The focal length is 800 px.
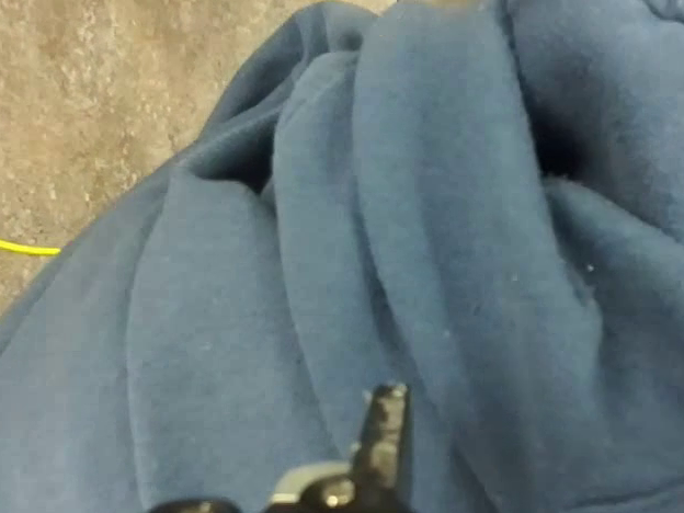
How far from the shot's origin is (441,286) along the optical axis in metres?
0.18

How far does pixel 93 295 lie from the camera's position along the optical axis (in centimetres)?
25.6

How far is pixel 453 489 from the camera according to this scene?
17.6cm

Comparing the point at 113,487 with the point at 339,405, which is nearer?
the point at 339,405

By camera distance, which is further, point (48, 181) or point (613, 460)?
point (48, 181)

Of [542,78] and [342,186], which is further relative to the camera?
[342,186]

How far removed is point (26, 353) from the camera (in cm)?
26.8

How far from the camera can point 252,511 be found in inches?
8.06

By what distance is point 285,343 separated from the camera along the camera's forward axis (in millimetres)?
207

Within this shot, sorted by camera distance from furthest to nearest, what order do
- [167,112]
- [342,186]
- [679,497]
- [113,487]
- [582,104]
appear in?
[167,112]
[113,487]
[342,186]
[582,104]
[679,497]

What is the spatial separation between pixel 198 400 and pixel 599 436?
4.20 inches

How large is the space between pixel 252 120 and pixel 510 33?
0.10m

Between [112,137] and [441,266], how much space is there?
123.0 cm

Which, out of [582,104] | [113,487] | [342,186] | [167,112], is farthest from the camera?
[167,112]

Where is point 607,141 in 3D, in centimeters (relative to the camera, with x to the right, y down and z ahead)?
(5.9, -2.6, 17.6)

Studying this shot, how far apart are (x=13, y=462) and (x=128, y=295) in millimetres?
63

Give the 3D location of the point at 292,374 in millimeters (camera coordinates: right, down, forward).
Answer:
(-12, 30, 204)

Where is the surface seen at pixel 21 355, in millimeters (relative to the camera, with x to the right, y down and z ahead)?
(-99, 32, 271)

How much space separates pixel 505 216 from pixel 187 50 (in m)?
1.18

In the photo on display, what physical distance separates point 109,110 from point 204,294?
117.9cm

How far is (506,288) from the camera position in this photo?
16.4 cm

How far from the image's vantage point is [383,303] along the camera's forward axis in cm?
18.9

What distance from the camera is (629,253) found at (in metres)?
0.16
